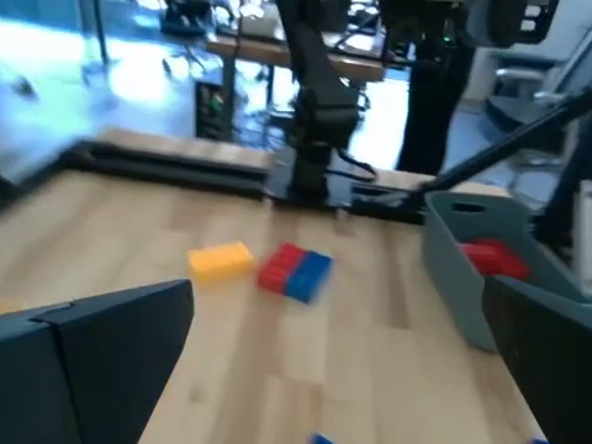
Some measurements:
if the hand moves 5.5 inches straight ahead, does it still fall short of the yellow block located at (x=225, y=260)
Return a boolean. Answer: true
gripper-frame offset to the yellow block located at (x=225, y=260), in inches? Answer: left by 4, down by 5 and forward by 12
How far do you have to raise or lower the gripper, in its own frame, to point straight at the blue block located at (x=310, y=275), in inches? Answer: down by 6
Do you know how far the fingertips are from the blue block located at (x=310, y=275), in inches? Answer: 13
